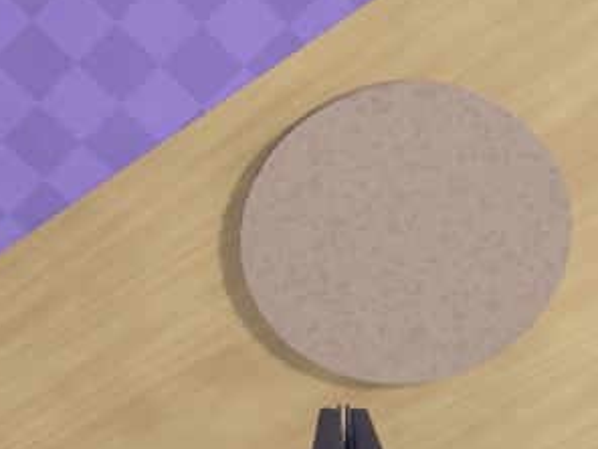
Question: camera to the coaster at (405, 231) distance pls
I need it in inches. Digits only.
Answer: 10.2

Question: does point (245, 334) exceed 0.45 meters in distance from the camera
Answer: no

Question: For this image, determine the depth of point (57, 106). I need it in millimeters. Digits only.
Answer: 248

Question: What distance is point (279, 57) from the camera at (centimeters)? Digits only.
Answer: 24.3

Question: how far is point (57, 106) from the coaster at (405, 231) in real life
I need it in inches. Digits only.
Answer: 3.8

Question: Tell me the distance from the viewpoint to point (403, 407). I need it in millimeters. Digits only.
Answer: 286

